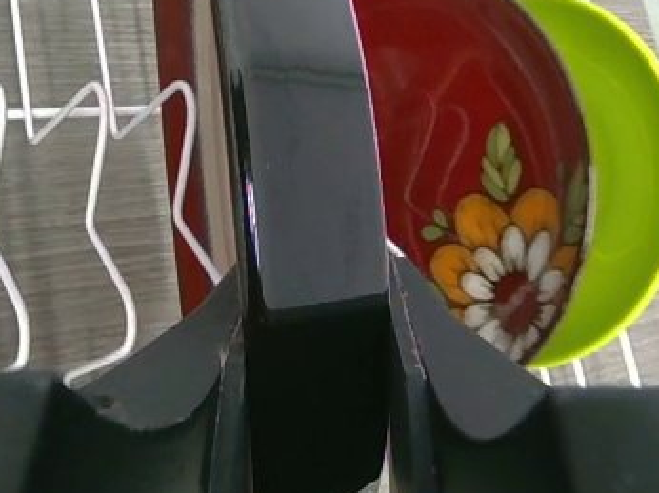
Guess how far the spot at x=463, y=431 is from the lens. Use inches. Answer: Estimated at 2.5in.
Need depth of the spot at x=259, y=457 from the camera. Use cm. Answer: Around 10.1cm.
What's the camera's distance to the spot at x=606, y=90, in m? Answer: 0.265m, roughly.
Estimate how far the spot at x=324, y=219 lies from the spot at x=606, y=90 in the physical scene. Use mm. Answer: About 199mm.
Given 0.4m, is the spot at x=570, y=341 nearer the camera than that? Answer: Yes.
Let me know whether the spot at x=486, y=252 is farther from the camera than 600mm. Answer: No.
